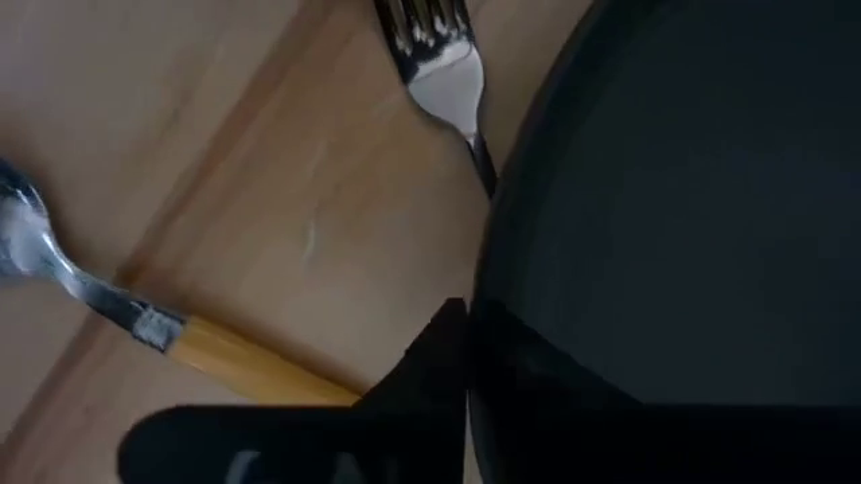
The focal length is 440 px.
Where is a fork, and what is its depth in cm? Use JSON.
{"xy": [425, 27], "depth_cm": 10.6}
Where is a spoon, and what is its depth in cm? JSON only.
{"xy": [198, 343], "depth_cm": 12.0}
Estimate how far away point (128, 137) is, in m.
0.102
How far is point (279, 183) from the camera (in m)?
0.112
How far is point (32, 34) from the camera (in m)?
0.092
